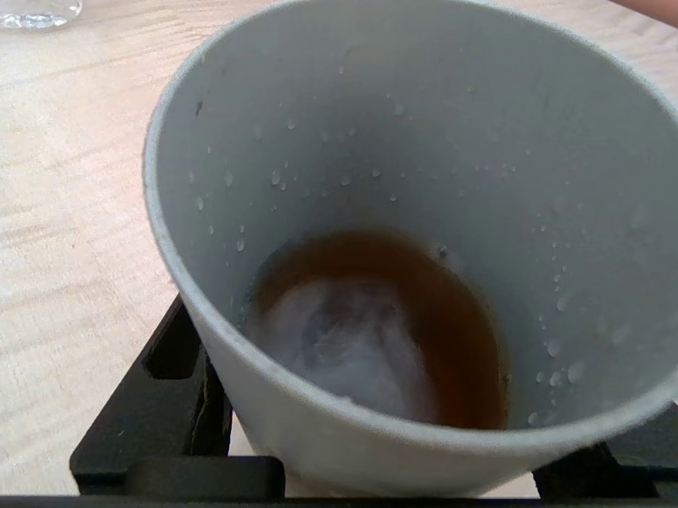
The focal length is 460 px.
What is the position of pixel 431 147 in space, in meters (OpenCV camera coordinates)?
(0.019, -0.022, 0.096)

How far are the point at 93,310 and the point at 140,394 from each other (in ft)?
0.380

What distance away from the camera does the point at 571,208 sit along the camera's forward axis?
0.080 metres

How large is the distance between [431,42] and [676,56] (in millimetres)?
498

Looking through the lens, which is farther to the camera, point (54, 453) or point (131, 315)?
point (131, 315)

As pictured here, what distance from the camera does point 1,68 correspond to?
27.7 centimetres

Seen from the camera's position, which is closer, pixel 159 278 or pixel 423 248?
pixel 423 248

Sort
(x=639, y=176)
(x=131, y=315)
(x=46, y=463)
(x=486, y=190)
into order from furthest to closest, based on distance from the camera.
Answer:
1. (x=131, y=315)
2. (x=46, y=463)
3. (x=486, y=190)
4. (x=639, y=176)

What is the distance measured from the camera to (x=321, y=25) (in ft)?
0.257

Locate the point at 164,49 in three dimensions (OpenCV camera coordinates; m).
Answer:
(-0.123, -0.144, 0.320)

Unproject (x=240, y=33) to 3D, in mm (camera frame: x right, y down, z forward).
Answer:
(-15, -33, 69)

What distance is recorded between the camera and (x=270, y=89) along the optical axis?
8.0 centimetres

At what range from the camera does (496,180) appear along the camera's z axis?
0.092 metres

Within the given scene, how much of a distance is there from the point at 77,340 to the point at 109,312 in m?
0.015

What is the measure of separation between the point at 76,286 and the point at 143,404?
12.9 cm

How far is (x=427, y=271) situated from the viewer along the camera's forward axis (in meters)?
0.112

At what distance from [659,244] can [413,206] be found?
0.171 ft

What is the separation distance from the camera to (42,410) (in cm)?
14.0

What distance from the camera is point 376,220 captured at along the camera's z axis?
4.45 inches

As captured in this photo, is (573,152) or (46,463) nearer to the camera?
(573,152)

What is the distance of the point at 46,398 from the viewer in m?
0.143

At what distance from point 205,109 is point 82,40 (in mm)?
322

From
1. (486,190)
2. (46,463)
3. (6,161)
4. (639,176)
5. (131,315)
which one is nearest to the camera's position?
(639,176)
